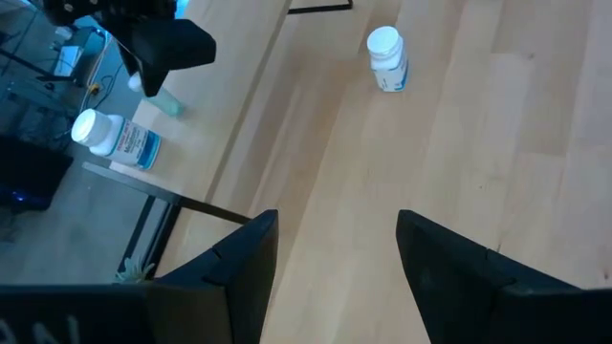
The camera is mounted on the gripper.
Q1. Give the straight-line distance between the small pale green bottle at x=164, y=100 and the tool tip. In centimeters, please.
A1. 35.9 centimeters, roughly.

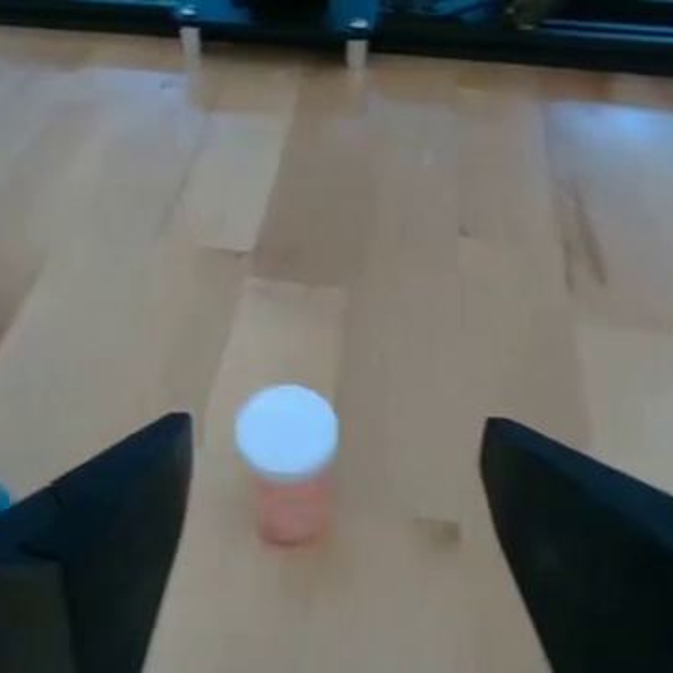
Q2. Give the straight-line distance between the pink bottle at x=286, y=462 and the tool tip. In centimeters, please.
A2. 4.7 centimeters, roughly.

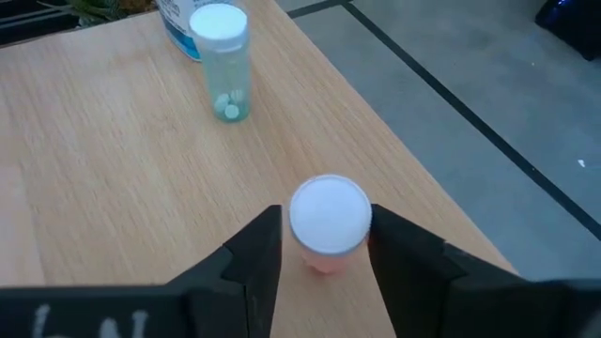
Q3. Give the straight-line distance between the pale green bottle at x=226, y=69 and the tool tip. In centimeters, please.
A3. 8.8 centimeters, roughly.

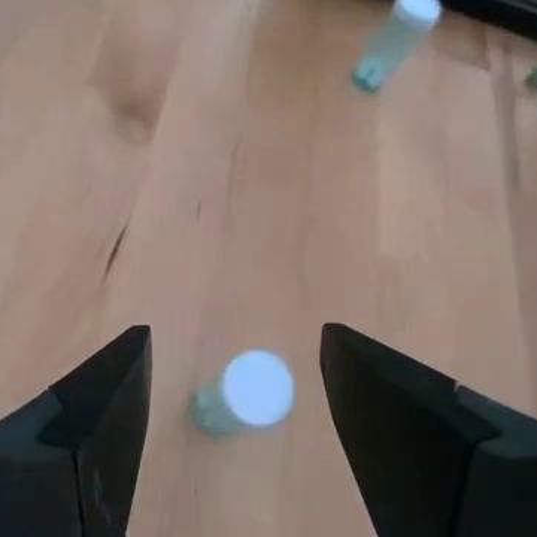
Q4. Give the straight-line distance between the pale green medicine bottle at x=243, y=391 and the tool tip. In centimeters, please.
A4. 6.7 centimeters, roughly.

